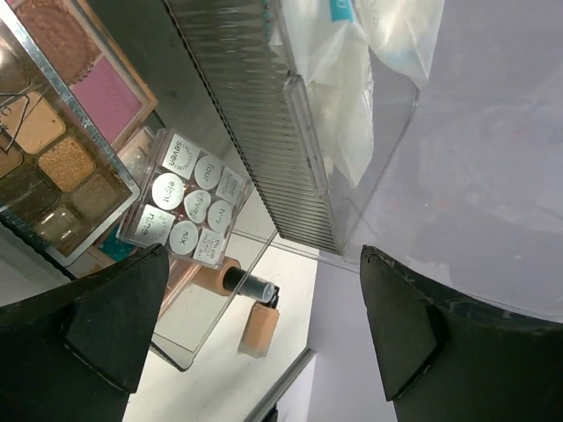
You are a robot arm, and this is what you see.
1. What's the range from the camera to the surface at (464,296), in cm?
Roughly 9 centimetres.
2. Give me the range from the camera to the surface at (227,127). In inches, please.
7 inches, roughly.
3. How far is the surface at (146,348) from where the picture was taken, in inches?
The camera is 5 inches from the surface at (146,348).
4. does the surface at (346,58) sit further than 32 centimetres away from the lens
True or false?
false
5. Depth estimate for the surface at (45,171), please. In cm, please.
About 14 centimetres.
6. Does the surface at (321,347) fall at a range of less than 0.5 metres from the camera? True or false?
false
